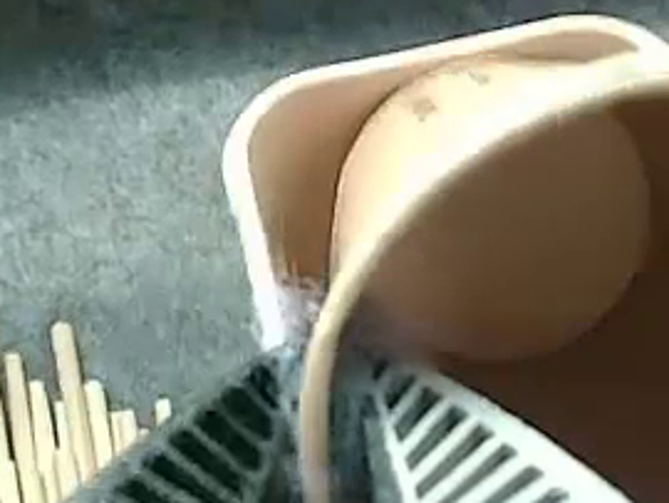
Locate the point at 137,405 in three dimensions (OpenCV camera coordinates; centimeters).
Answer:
(-5.3, 4.1, 30.9)

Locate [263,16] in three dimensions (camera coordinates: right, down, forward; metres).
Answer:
(-0.022, -0.073, 0.345)

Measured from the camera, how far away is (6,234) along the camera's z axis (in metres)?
0.32

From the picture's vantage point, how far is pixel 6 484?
296mm

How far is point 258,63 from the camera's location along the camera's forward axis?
340mm

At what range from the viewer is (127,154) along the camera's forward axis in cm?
33.2

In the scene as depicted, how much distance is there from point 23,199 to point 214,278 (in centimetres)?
6.0

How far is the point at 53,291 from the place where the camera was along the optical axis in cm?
31.9

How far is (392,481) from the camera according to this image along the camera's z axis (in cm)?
11.0

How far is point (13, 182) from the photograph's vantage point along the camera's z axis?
329 millimetres

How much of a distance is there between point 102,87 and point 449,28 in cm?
10.7

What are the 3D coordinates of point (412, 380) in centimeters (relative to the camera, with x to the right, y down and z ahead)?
(0.9, 1.4, 12.6)

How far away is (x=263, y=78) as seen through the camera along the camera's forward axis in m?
0.34

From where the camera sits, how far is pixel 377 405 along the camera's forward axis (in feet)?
0.40
